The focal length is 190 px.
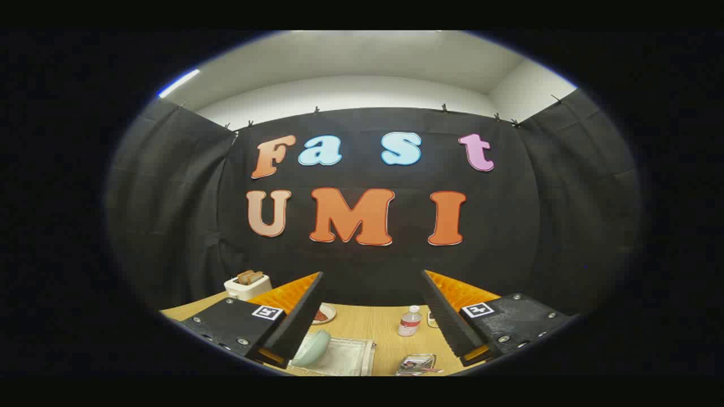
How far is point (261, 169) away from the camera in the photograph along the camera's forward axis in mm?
876

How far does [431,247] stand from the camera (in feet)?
2.424

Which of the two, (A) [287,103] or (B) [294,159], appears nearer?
(B) [294,159]

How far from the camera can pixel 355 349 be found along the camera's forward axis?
414 millimetres

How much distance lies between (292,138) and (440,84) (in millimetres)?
1923

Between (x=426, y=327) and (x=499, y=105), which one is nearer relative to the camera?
(x=426, y=327)

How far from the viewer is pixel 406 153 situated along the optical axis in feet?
2.595

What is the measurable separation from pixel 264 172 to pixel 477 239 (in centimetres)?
112.0

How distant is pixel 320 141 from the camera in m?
0.848

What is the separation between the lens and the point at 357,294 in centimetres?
75.0

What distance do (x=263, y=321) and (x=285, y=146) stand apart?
1014 millimetres

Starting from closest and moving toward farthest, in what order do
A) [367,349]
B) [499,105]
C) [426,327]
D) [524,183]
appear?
[367,349]
[426,327]
[524,183]
[499,105]

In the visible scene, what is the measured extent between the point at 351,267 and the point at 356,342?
375 millimetres

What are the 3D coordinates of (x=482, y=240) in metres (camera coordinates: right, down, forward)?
(0.519, 0.154, 0.716)

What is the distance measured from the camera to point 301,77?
153.8 cm

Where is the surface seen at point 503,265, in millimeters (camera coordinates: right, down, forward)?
(663, 305, 687)

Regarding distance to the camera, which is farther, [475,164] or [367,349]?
[475,164]

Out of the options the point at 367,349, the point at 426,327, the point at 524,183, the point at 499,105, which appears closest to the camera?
the point at 367,349

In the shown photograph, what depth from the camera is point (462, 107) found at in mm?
1516

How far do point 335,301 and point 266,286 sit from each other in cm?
32.9

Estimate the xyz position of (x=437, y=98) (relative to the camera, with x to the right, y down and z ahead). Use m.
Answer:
(0.748, -1.377, 1.531)

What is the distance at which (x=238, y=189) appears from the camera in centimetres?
89.3

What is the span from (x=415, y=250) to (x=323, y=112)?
93.7 cm
